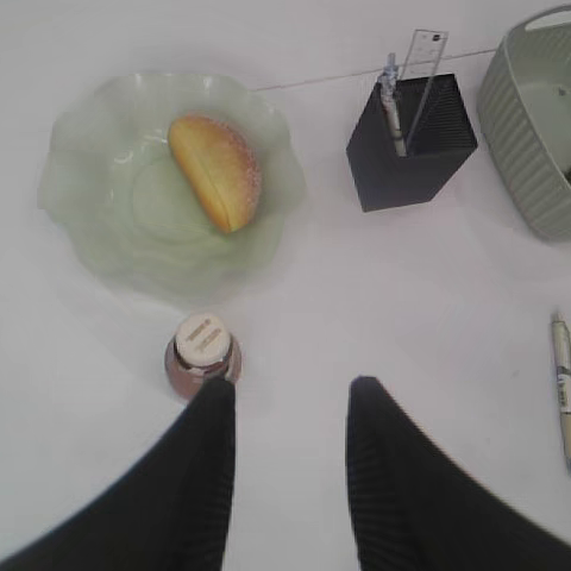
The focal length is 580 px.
The pen holder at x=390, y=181 lies to the gripper's right.
Along the tool axis, the pen holder sits beyond the tool tip by 39.5 cm.
